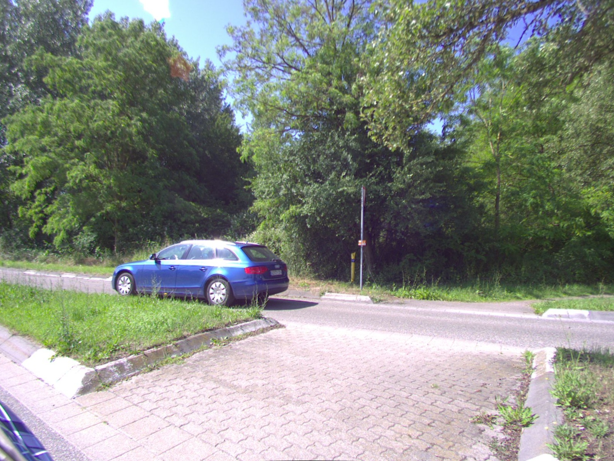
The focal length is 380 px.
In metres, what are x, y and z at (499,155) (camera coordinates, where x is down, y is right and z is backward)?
(-2.80, 7.42, -14.68)

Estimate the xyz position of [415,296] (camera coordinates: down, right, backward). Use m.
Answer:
(1.72, 2.92, -10.32)

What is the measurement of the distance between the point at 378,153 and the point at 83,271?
44.8 feet

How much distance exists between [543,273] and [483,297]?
14.4 feet

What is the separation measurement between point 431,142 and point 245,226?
12621 millimetres

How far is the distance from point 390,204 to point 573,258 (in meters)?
7.73

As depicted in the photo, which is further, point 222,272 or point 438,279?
point 438,279

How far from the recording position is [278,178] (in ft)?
46.4

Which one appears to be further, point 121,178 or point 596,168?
point 121,178

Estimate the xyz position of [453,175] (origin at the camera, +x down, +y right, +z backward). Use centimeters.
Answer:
(-172, 470, -1225)

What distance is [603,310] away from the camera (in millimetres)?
7719

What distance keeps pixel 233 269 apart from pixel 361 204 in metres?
5.49

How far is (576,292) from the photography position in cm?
1143

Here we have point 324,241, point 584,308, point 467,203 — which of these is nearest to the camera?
point 584,308

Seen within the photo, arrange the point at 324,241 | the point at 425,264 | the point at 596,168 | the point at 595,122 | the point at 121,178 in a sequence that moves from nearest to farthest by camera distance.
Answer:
1. the point at 595,122
2. the point at 596,168
3. the point at 425,264
4. the point at 324,241
5. the point at 121,178

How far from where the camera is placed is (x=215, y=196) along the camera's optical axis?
1105 inches

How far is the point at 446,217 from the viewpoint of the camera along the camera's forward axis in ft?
39.4

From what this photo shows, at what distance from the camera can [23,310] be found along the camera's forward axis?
655 cm

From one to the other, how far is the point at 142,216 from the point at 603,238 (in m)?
22.6

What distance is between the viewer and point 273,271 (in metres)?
7.63

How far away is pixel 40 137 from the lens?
74.8 ft

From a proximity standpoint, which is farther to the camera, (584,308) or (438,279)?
(438,279)

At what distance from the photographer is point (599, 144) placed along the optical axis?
963cm
